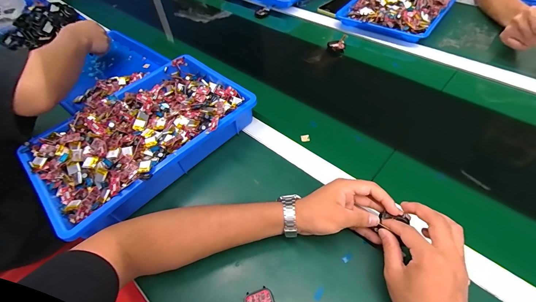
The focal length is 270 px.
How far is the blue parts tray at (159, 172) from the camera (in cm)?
50.9
